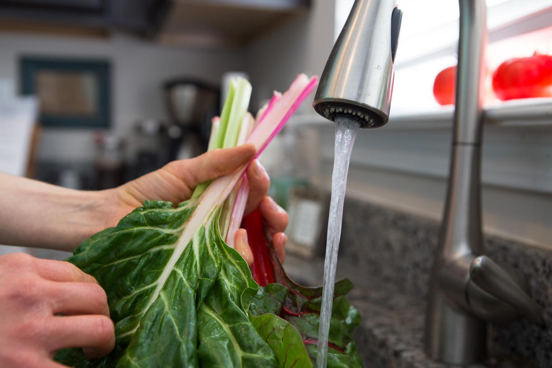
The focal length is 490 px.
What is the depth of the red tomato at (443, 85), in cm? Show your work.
Edges: (447, 67), (445, 105)
Actual span ~ 6.5 cm
Apparent span = sqrt((447 - 445)**2 + (105 - 67)**2) = 38 px
Distance = focal length * actual span / apparent span = 490 * 6.5 / 38 = 83.8 cm
